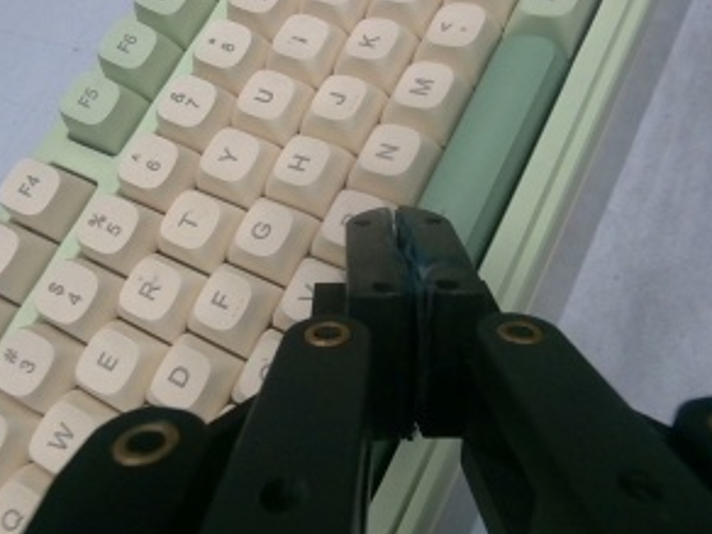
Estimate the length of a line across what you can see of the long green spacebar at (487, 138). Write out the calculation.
Actual size ≈ 1.7 cm
Opposite edges: (460, 125), (525, 157)
Size in pixels = √((525 − 460)² + (157 − 125)²) = 72 px
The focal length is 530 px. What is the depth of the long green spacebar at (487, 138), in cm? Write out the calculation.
Distance from the camera = focal length × actual size / size in pixels = 530 × 1.7 / 72 = 12.5 cm
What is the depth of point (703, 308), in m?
0.121
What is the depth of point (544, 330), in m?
0.077
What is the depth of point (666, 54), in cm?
14.4
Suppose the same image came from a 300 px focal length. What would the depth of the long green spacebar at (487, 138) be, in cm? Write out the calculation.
Distance from the camera = focal length × actual size / size in pixels = 300 × 1.7 / 72 = 7.1 cm
